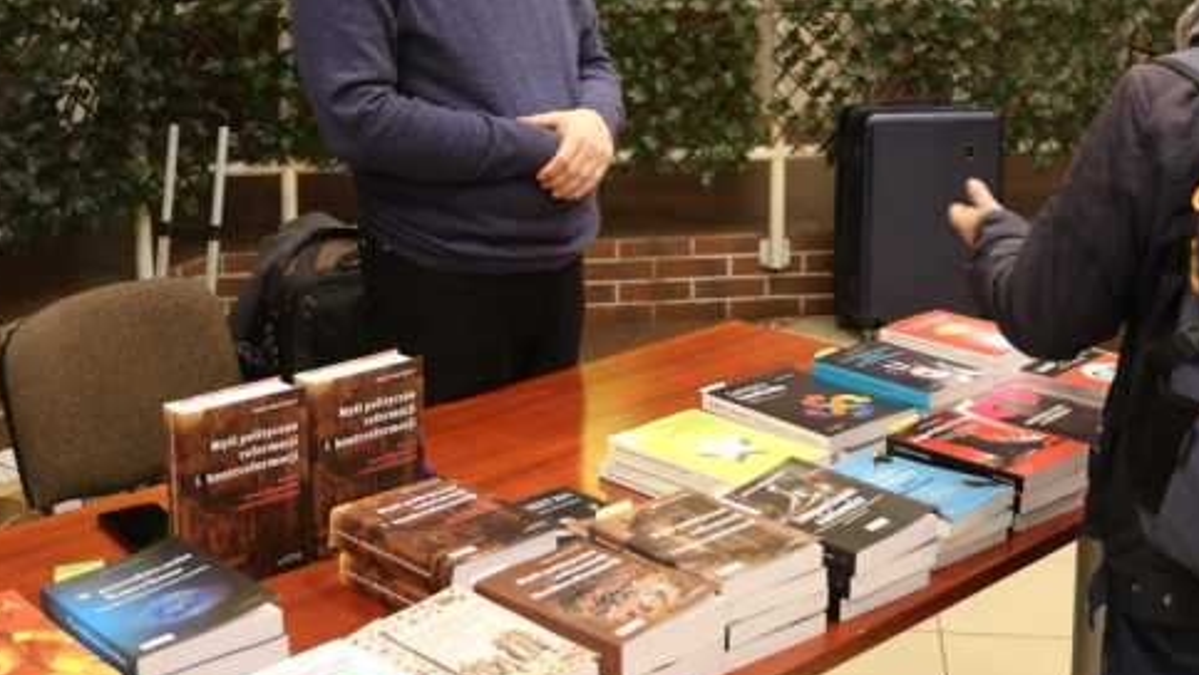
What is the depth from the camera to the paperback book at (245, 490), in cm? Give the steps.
Edge pixels: (254, 381), (254, 579)
Actual size parallel to the image plane ≈ 21.7 cm
Apparent size = 579 - 381 = 198 px
Focal length ≈ 1560 px
Depth = focal length × actual size / apparent size = 1560 × 21.7 / 198 = 171.0 cm
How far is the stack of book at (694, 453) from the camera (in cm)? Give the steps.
Edge pixels: (604, 453), (812, 453)
Actual size parallel to the image plane ≈ 26.3 cm
Apparent size = 812 - 604 = 208 px
Depth = focal length × actual size / apparent size = 1560 × 26.3 / 208 = 197.2 cm
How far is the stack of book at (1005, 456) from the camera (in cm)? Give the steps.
Edge pixels: (928, 414), (1077, 501)
Actual size parallel to the image plane ≈ 21.8 cm
Apparent size = √((1077 - 928)² + (501 - 414)²) = 173 px
Depth = focal length × actual size / apparent size = 1560 × 21.8 / 173 = 196.6 cm
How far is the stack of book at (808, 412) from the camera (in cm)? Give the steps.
Edge pixels: (702, 390), (916, 417)
Actual size parallel to the image plane ≈ 29.1 cm
Apparent size = √((916 - 702)² + (417 - 390)²) = 216 px
Depth = focal length × actual size / apparent size = 1560 × 29.1 / 216 = 210.2 cm
